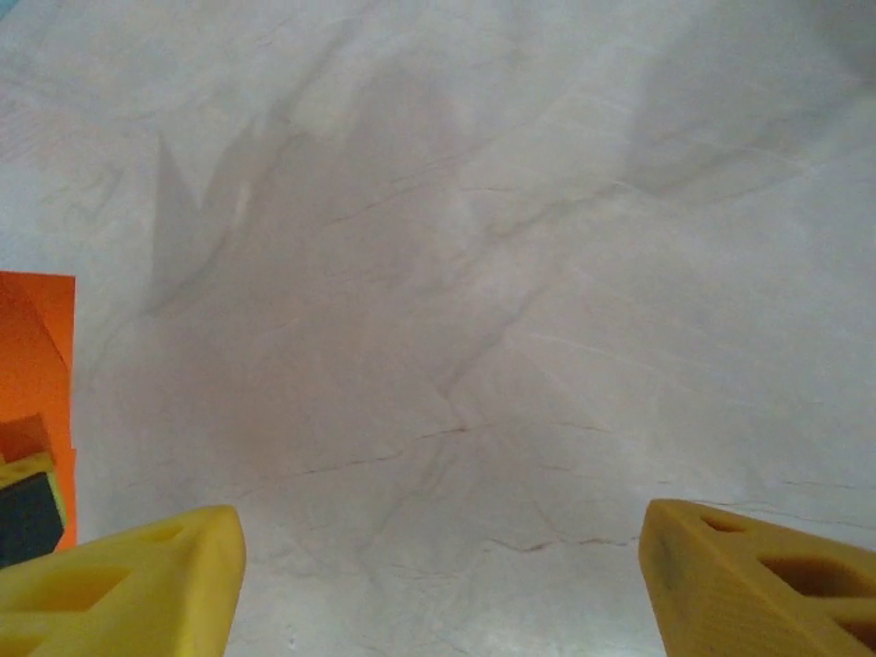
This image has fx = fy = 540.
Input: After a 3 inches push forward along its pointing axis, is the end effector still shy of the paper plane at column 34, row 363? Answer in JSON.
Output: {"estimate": true}
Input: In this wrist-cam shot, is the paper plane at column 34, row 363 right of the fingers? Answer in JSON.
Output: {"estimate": false}
